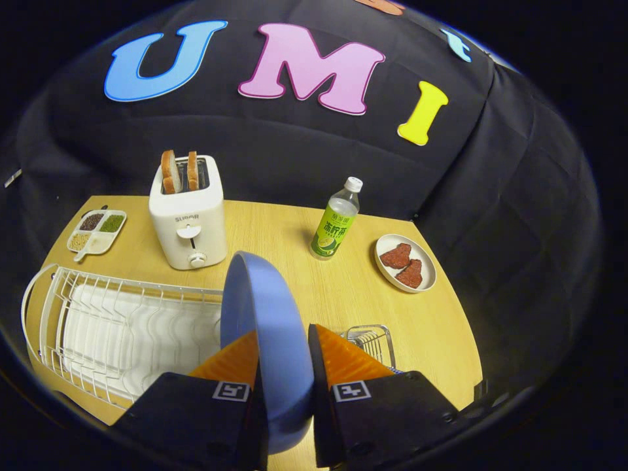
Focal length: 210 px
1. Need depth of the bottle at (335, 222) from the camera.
39.6 cm.
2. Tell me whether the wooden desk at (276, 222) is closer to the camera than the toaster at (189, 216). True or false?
False.
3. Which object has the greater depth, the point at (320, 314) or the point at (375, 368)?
The point at (320, 314).
